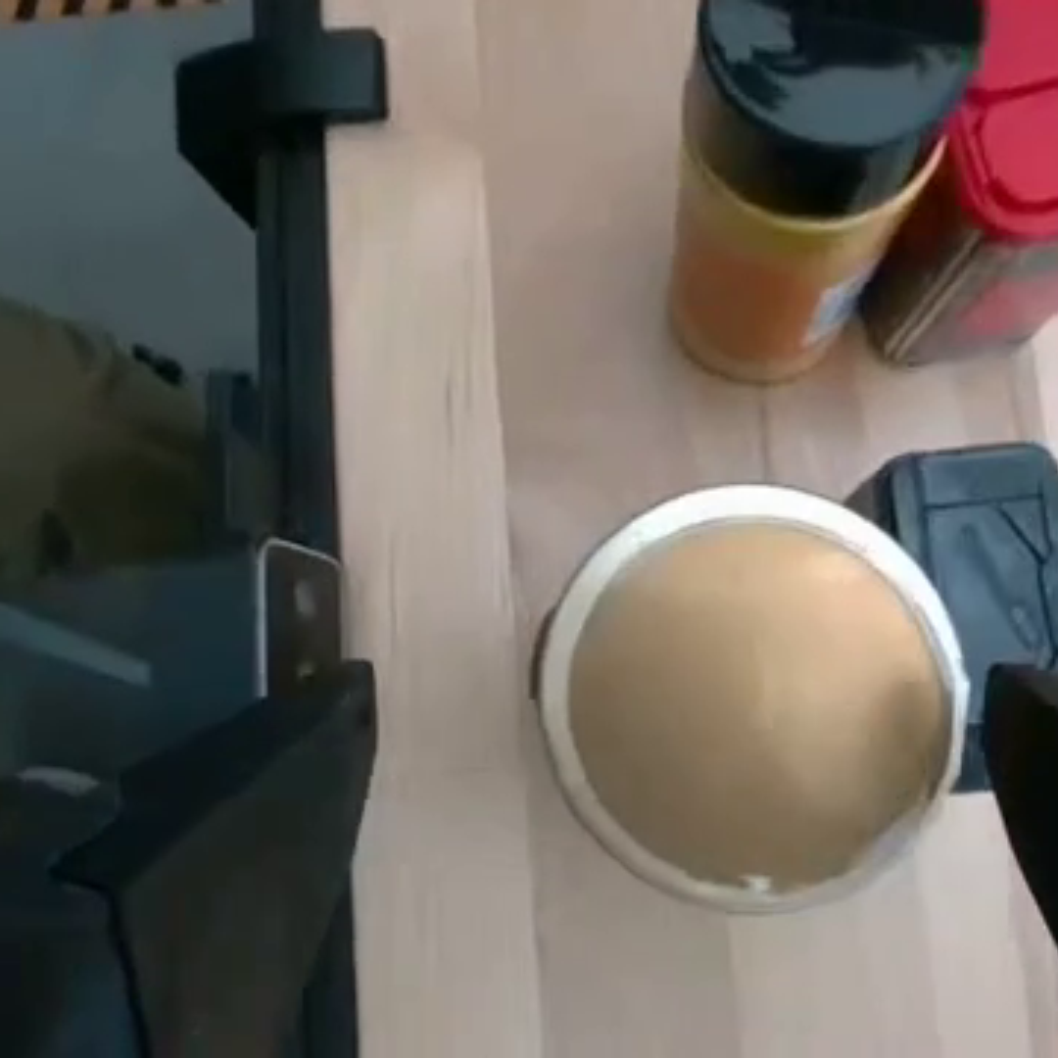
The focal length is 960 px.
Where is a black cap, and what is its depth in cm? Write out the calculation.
Pixel: (830, 77)
Edge pixels: (686, 108), (953, 108)
Apparent size = 953 − 686 = 267 px
Real size ≈ 4.2 cm
Depth = focal length × real size ÷ apparent size = 960 × 4.2 ÷ 267 = 15.1 cm
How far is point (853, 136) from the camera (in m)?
0.142
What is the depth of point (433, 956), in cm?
23.3
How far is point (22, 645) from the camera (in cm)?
107.2
